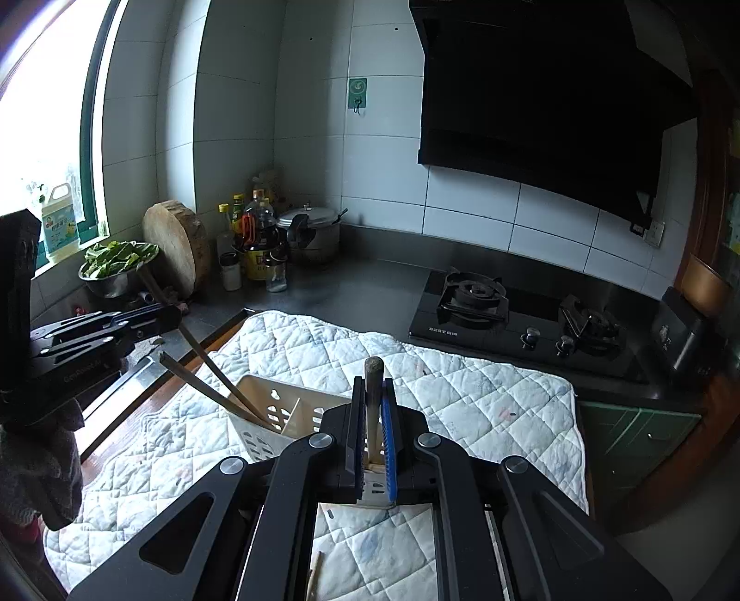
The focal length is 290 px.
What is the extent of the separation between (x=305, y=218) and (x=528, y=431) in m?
0.823

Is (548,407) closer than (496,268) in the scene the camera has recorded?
Yes

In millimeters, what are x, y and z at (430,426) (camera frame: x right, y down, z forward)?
(95, 171, 408)

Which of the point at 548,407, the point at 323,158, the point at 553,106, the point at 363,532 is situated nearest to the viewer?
the point at 363,532

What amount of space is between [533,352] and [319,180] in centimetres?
95.0

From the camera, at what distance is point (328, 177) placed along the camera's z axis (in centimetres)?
100.3

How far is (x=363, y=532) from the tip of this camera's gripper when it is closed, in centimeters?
25.6

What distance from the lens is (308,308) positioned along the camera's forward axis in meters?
0.737

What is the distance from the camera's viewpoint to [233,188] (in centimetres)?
86.6

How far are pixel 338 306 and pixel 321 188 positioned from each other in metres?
0.557

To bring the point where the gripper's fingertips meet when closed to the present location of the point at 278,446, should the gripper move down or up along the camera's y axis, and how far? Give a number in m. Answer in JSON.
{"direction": "down", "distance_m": 0.091}

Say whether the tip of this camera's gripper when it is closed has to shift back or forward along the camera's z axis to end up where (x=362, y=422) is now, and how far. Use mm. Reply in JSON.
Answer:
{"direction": "back", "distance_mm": 40}

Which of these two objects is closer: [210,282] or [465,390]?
[465,390]

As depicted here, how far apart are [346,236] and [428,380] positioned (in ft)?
2.402

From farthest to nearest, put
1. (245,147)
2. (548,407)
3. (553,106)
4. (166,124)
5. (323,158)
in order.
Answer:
(323,158)
(245,147)
(166,124)
(553,106)
(548,407)

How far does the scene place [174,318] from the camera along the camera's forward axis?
0.558ft

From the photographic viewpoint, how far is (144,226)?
67.5cm

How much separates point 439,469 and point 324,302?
0.720m

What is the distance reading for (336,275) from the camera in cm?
92.0

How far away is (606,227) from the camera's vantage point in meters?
0.725

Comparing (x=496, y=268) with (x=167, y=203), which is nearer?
(x=167, y=203)

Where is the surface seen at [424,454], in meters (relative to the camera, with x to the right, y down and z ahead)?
(0.016, 0.040, 0.074)

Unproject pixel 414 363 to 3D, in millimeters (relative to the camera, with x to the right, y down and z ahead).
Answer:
(87, 91, 532)

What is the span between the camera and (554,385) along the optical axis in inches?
18.73

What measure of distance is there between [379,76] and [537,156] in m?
0.603

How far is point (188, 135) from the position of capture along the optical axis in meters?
0.619

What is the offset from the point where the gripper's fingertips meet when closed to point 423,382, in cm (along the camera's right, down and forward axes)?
(9.7, 8.3, 36.3)
